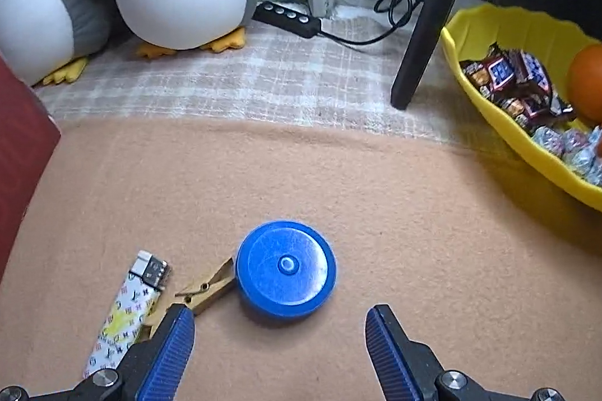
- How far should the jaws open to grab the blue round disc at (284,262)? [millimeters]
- ~49 mm
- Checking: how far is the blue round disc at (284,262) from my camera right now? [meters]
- ~0.167 m
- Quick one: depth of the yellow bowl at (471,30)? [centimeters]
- ~21.1 cm
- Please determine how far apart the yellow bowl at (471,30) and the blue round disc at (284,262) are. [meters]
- ~0.231 m
